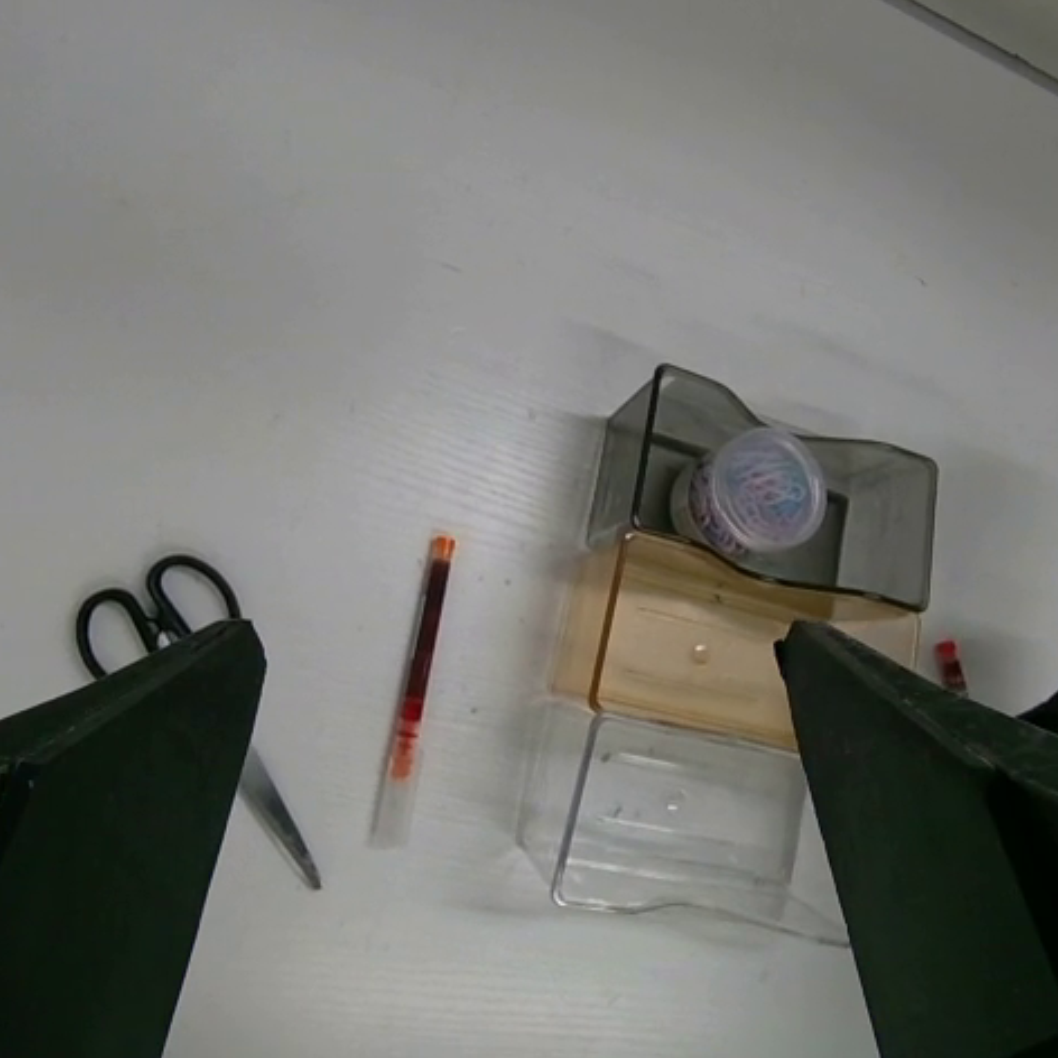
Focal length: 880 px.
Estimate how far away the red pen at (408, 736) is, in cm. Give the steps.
Real span ≈ 14.2 cm
Endpoints: (387, 845), (447, 537)
Span in the image = sqrt((447 - 387)^2 + (845 - 537)^2) = 314 px
Distance = focal length * real span / span in the image = 880 * 14.2 / 314 = 39.8 cm
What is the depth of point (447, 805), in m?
0.404
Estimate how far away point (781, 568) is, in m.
0.473
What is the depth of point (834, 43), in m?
0.528
